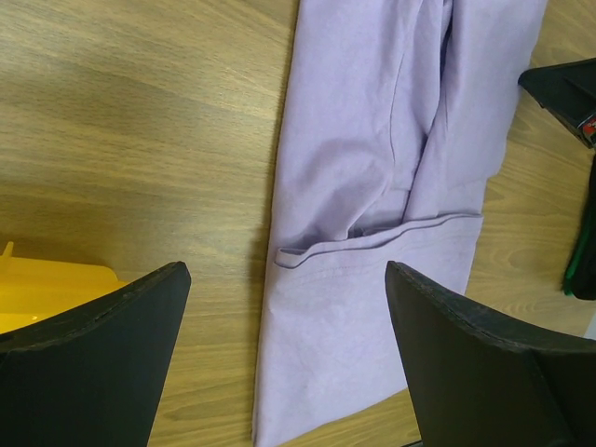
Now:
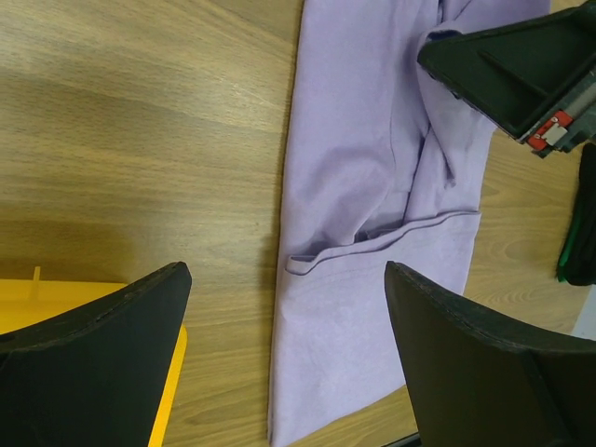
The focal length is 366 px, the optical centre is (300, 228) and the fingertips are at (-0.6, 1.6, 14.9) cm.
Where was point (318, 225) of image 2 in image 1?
[310, 218]
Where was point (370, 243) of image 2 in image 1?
[364, 240]
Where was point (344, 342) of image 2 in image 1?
[334, 342]
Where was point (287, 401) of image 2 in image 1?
[272, 402]
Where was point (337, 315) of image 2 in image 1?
[328, 313]
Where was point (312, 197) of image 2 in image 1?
[305, 189]
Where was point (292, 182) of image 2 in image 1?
[285, 172]
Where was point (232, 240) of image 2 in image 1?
[220, 229]
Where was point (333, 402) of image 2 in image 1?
[322, 405]
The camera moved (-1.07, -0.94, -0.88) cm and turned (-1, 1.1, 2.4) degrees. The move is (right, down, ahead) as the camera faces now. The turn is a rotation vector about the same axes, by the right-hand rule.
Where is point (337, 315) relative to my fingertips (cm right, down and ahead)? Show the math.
Same point in image 1: (328, 313)
Lens distortion: small
Without the rotation = (328, 313) rotated by (1, -1.1, -2.4) degrees = (324, 305)
Shift in x = 324 - 337 = -13 px
Pixels from centre = 324 - 300 = 24 px
Depth = (focal length * move right - pixels from centre * move ahead) / shift = (366 * (-1.07) - 24 * (-0.88)) / (-13) = (-391.62 - (-21.12)) / (-13) = -370.5 / (-13) = 28.5 cm
Right of the camera = (x - centre x) * depth / focal length = (337 - 300) * 28.5 / 366 = 2.9 cm
Down from the camera = (y - centre y) * depth / focal length = (315 - 228) * 28.5 / 366 = 6.8 cm
From the fingertips = (right, down, depth) - fingertips = (2.9, 6.8, 28.5) - (-0.6, 1.6, 14.9) = (3.5, 5.2, 13.6) cm
Between the fingers? no
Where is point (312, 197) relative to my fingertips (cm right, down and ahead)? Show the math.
Same point in image 1: (305, 189)
Lens distortion: small
Without the rotation = (305, 189) rotated by (1, -1.1, -2.4) degrees = (296, 183)
Shift in x = 296 - 312 = -16 px
Pixels from centre = 296 - 300 = -4 px
Depth = (focal length * move right - pixels from centre * move ahead) / shift = (366 * (-1.07) - (-4) * (-0.88)) / (-16) = (-391.62 - 3.52) / (-16) = -395.14 / (-16) = 24.7 cm
Right of the camera = (x - centre x) * depth / focal length = (312 - 300) * 24.7 / 366 = 0.8 cm
Down from the camera = (y - centre y) * depth / focal length = (197 - 228) * 24.7 / 366 = -2.1 cm
From the fingertips = (right, down, depth) - fingertips = (0.8, -2.1, 24.7) - (-0.6, 1.6, 14.9) = (1.4, -3.7, 9.8) cm
Between the fingers? no
